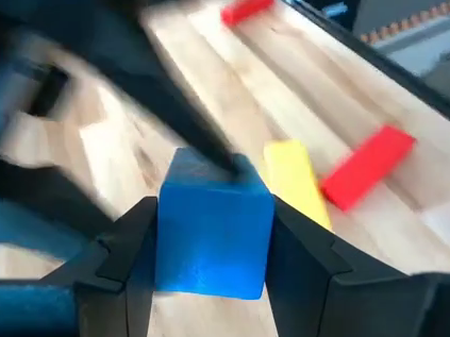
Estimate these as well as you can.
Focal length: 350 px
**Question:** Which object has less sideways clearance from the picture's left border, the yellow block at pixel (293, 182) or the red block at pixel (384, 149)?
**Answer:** the yellow block

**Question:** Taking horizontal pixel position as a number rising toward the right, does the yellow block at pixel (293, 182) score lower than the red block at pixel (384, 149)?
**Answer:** yes

